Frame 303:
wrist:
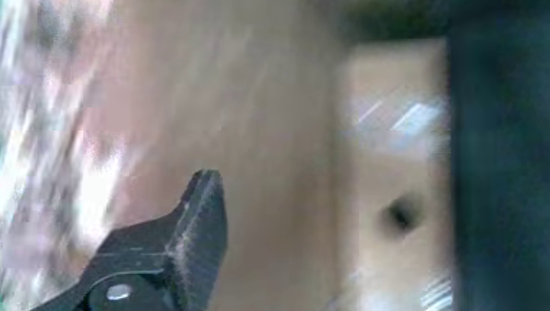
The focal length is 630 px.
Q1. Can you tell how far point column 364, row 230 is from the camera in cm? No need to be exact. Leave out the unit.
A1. 32

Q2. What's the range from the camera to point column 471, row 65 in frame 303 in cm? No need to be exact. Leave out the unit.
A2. 30

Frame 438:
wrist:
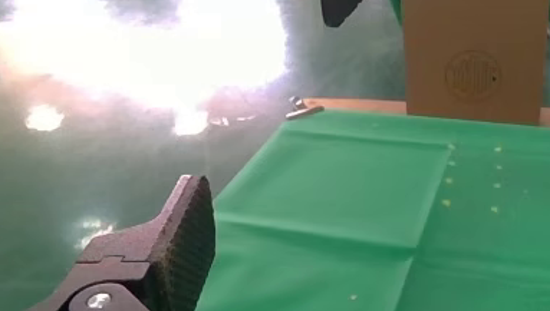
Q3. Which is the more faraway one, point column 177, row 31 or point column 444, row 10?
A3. point column 177, row 31

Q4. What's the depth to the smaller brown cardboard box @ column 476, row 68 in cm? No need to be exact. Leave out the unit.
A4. 163

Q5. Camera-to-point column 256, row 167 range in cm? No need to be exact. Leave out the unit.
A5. 100

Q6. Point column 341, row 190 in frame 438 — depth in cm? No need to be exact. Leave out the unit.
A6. 93

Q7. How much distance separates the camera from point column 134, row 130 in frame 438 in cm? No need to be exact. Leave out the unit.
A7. 260

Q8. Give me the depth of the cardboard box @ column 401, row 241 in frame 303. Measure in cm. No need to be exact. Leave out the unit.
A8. 31

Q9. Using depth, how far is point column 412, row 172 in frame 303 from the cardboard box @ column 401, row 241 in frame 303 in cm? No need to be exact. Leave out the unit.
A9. 4

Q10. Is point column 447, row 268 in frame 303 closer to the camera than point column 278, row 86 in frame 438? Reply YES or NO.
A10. YES.

